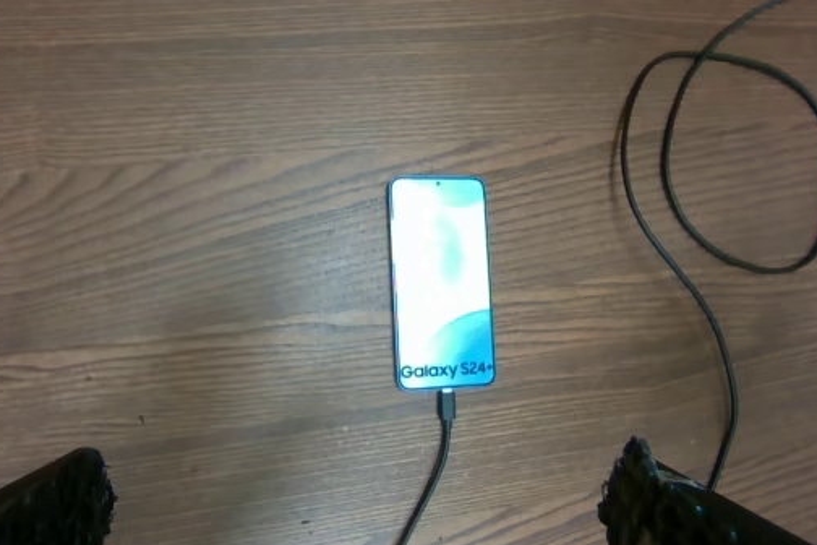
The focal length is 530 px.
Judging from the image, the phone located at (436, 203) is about 15.8 centimetres long.
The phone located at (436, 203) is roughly 7.4 centimetres across.
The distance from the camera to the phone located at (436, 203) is 40.2 centimetres.
